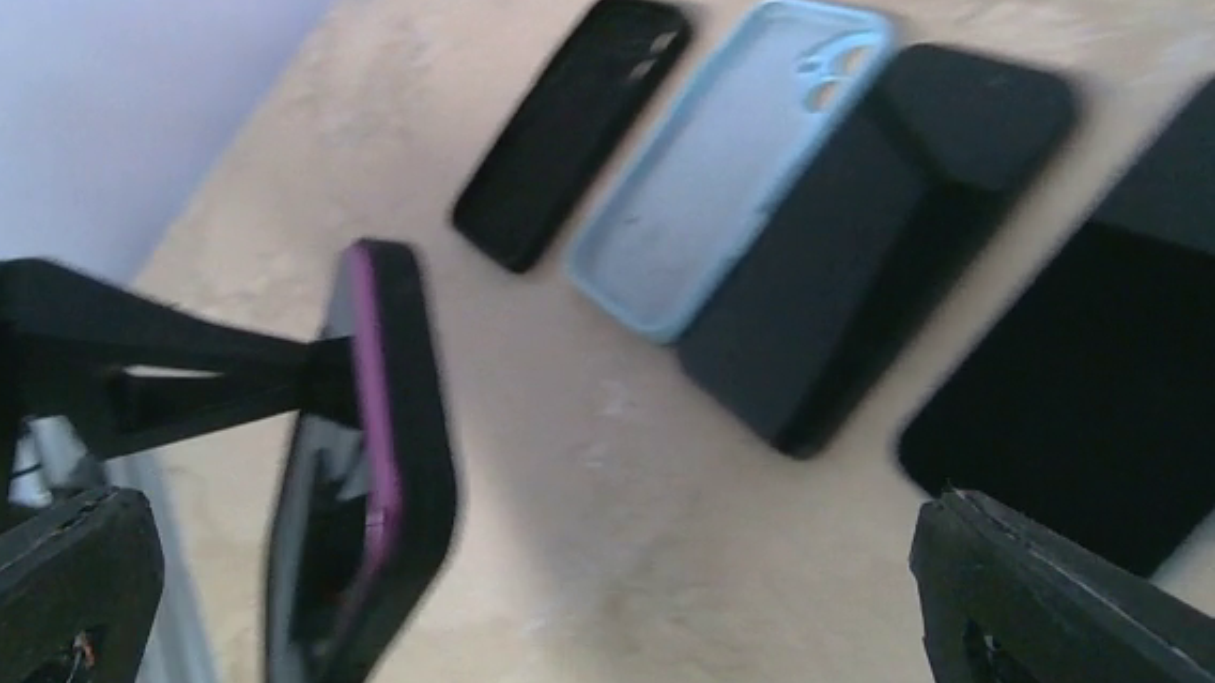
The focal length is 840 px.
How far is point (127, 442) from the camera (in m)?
0.226
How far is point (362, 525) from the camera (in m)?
0.147
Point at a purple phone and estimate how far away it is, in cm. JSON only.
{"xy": [362, 534], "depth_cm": 14.6}
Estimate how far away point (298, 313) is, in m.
0.523
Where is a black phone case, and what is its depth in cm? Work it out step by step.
Pixel: (908, 187)
Edge pixels: (734, 413), (1004, 62)
Apparent size = √((1004 - 734)² + (413 - 62)²) = 443 px
Real size ≈ 14.5 cm
Depth = focal length × real size / apparent size = 840 × 14.5 / 443 = 27.5 cm
